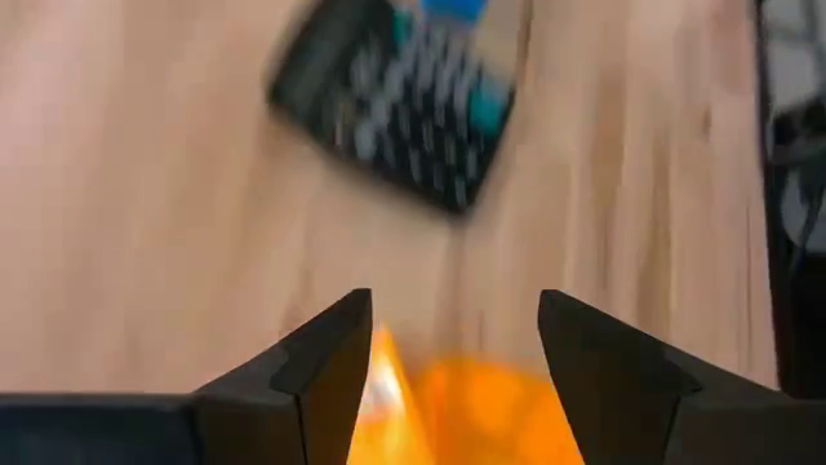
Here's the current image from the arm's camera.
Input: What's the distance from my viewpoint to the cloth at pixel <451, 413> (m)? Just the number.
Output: 0.237
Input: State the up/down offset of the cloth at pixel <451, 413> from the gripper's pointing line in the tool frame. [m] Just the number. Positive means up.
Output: -0.121
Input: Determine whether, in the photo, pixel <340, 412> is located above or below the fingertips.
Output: below
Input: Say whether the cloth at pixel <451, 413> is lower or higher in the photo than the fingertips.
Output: lower
